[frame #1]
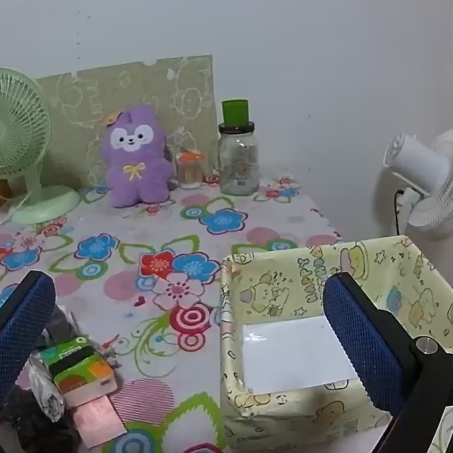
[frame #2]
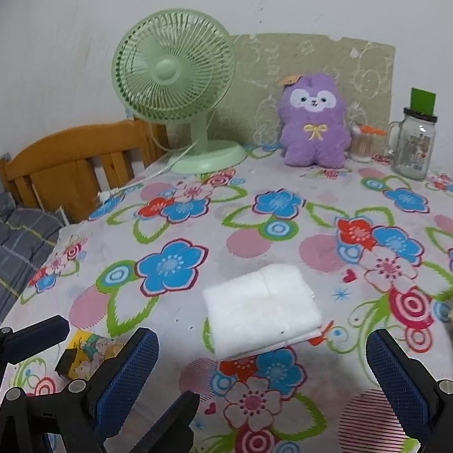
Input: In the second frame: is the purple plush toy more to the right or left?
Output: right
